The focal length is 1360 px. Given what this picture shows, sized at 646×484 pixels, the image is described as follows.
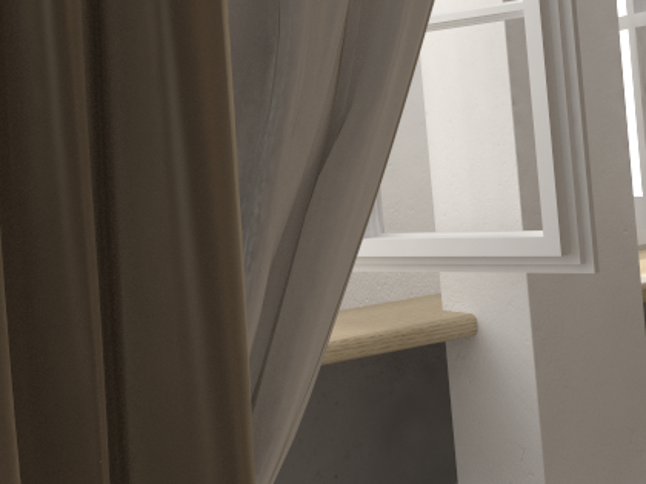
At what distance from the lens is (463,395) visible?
6.41 ft

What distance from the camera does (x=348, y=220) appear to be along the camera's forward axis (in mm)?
1229

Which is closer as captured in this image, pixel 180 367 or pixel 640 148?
pixel 180 367

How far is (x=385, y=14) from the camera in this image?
1262 mm

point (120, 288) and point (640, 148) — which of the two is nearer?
point (120, 288)

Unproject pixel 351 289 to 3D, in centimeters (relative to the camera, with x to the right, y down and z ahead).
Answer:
(4, 7, 209)

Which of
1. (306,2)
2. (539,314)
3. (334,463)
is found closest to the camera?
(306,2)

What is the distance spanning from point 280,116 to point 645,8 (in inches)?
41.8

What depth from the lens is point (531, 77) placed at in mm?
1592

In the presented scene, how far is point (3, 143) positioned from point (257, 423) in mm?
331

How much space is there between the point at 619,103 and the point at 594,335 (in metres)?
0.32

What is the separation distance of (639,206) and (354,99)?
0.96 m

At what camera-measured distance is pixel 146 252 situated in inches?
41.7

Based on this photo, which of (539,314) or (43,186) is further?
(539,314)

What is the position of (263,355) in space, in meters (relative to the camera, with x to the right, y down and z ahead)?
(-0.05, 0.10, 1.24)

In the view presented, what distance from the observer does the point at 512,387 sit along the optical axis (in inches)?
72.9

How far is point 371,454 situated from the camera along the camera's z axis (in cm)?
211

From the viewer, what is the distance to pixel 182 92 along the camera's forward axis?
1025 millimetres

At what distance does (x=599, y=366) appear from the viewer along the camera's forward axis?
186 centimetres

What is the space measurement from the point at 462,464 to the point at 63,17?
45.0 inches

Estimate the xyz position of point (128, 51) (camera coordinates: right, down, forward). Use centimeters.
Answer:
(-15, -15, 105)

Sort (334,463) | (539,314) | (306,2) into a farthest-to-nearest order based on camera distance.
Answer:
(334,463), (539,314), (306,2)

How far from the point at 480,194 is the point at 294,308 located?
704 millimetres
